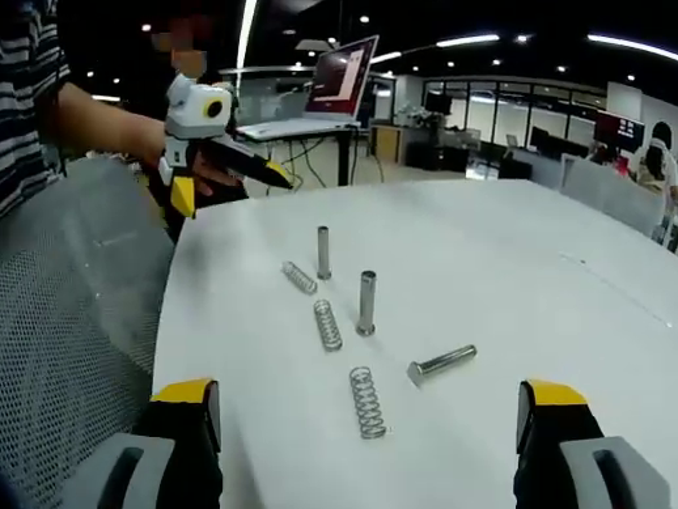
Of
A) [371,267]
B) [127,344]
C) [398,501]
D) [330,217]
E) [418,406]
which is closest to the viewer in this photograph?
[398,501]

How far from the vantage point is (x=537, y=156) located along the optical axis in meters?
3.438

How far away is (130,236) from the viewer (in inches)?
11.70

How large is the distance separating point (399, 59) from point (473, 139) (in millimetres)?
2450

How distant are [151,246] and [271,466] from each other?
0.341 m

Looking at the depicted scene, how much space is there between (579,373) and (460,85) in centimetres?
642.3

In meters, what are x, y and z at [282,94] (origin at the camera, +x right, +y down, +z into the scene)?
(-1.190, -3.218, 4.864)

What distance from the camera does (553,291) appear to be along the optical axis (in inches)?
10.91

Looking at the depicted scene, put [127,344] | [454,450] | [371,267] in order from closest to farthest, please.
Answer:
[454,450] < [127,344] < [371,267]

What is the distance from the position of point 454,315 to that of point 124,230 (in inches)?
16.23

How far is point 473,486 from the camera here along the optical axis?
0.344 ft

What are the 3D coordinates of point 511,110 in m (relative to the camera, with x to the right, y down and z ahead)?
(3.335, -2.922, 4.187)

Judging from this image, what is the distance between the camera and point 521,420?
0.064 metres

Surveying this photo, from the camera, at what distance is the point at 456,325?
23.6 cm

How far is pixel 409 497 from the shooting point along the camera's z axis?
4.15 inches

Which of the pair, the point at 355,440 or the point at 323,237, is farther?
the point at 323,237

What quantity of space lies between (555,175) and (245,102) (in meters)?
5.715

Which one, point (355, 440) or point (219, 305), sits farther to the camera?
point (219, 305)

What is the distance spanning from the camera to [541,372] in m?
0.174

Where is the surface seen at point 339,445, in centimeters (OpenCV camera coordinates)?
(-0.2, 11.6, 14.0)

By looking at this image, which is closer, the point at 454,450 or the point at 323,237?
the point at 454,450

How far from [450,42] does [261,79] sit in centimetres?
376.7

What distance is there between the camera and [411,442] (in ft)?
0.456
